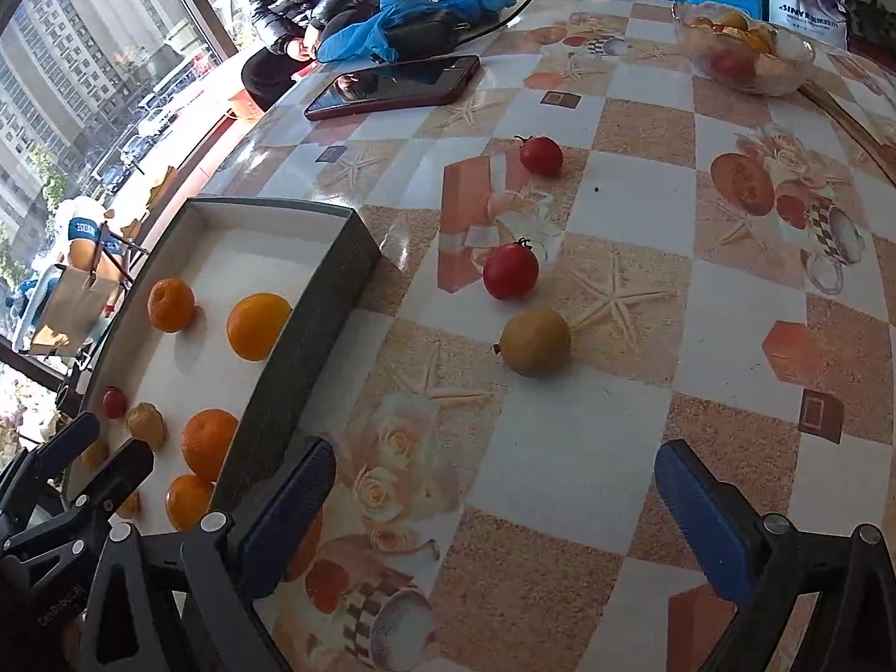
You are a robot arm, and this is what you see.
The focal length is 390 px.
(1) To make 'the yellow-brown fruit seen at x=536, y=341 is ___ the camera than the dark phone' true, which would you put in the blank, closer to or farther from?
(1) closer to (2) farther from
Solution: 1
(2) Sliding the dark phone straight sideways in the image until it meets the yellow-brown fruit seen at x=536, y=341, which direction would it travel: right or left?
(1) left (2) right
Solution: 2
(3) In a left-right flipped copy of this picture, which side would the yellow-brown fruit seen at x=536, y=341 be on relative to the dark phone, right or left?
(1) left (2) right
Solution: 1
